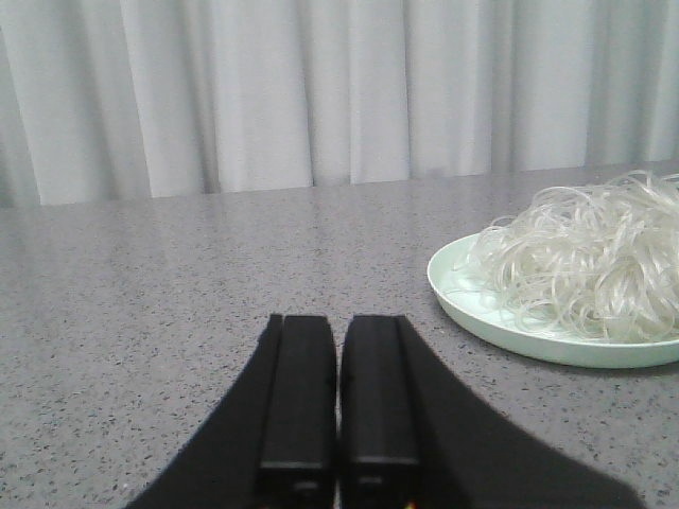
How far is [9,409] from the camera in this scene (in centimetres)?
28.3

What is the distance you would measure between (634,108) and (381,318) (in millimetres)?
749

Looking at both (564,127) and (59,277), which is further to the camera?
(564,127)

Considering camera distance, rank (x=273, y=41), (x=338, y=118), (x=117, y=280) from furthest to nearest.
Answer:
(x=338, y=118) > (x=273, y=41) > (x=117, y=280)

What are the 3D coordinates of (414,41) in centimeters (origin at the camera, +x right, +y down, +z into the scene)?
(9.8, -25.0, 69.1)

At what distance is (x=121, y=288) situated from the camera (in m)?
0.430

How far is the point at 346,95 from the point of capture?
69.1 cm

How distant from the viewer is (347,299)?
37.6cm

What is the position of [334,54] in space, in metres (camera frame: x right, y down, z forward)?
(-0.007, -0.230, 0.681)

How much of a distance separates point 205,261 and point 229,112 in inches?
11.37

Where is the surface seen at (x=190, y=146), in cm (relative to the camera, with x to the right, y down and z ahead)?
(-20.6, -11.6, 71.7)

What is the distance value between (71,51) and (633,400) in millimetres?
715

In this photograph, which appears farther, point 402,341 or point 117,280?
point 117,280

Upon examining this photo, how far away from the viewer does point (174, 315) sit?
1.233 ft

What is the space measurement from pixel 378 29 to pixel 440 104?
0.433ft

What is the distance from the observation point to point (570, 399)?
10.03 inches

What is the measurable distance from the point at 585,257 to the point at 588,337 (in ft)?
0.150

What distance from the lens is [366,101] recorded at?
2.240 ft

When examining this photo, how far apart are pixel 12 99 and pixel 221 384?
59.5 cm

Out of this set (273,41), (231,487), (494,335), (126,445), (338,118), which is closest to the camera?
(231,487)

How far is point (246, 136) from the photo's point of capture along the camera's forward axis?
2.302 feet

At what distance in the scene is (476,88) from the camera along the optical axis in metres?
0.680
